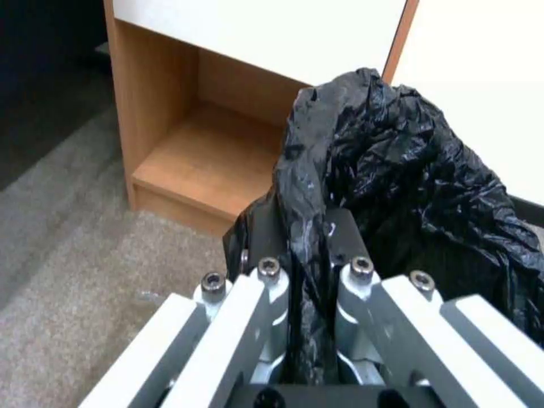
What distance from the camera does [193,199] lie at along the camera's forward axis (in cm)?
50.2

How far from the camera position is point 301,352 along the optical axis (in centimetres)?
9.4

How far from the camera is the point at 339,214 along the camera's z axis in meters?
0.116

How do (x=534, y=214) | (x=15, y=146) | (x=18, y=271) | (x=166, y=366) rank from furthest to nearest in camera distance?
1. (x=534, y=214)
2. (x=15, y=146)
3. (x=18, y=271)
4. (x=166, y=366)

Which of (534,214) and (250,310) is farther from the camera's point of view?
(534,214)

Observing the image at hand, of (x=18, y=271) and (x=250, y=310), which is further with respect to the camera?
(x=18, y=271)

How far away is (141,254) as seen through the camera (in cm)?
49.3

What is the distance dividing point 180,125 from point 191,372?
0.622 m

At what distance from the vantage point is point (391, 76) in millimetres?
343

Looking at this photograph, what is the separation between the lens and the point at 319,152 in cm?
11.7

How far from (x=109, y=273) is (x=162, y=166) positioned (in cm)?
17.2

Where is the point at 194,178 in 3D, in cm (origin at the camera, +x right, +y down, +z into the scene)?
(-14.7, -3.6, 53.5)

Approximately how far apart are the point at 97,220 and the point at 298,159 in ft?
1.732

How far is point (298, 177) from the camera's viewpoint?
10.9 centimetres

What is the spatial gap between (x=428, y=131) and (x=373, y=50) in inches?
8.24

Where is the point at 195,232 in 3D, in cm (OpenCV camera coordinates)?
(-14.9, 4.2, 54.6)

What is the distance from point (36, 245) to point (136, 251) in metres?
0.158

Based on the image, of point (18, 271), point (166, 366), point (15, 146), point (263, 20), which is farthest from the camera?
point (15, 146)

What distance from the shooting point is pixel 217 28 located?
0.351 m

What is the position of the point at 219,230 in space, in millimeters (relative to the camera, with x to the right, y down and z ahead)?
(-99, 39, 538)

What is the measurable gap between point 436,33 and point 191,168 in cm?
43.1

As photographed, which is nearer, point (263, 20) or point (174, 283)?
point (263, 20)

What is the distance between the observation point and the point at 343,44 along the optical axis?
32.7 cm
